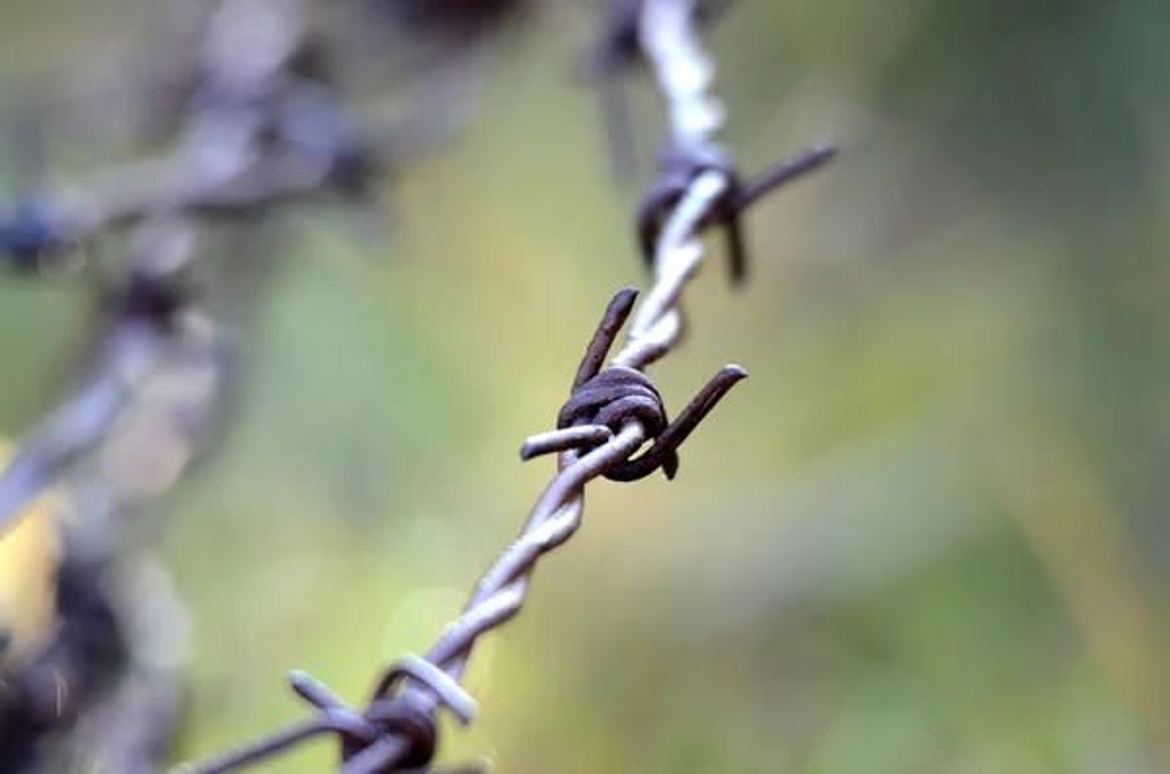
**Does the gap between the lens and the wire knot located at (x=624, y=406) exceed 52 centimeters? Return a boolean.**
False

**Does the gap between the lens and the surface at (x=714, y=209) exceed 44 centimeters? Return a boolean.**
False

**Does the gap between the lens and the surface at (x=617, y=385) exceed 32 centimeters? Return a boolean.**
False

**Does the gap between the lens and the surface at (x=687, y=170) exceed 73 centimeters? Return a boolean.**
False

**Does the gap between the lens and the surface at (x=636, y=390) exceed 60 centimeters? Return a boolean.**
False

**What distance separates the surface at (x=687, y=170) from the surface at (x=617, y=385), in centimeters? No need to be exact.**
About 8 centimeters.

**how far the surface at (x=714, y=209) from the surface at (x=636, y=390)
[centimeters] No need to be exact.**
About 8 centimeters.

